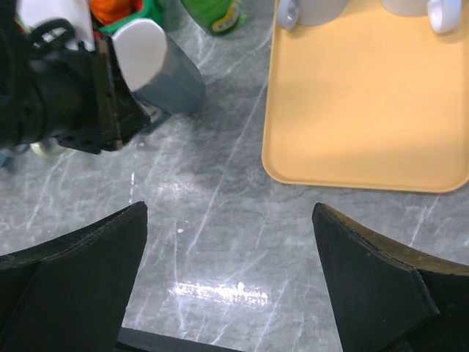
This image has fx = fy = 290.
The lateral shift required before the jaws line up with the mug at pixel [308, 12] is 9 cm to the right.
The z-distance from the camera to the yellow tray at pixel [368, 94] is 34 cm.
Seen from the wrist camera, the yellow tray is offset from the fingertips by 16 cm to the right.
Projected onto the approach axis, the distance from the fingertips to the mug at pixel [308, 12] comes to 30 cm.
